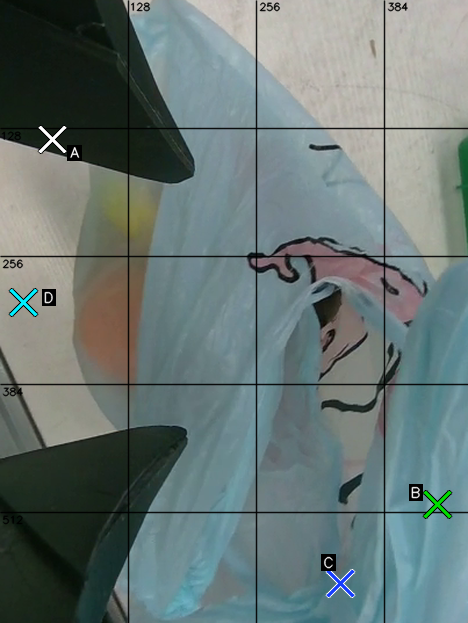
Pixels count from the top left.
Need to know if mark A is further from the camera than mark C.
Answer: nope
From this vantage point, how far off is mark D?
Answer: about 34.9 cm
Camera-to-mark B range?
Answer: about 11.6 cm
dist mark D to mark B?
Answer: about 32.2 cm
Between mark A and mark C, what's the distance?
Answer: about 15.4 cm
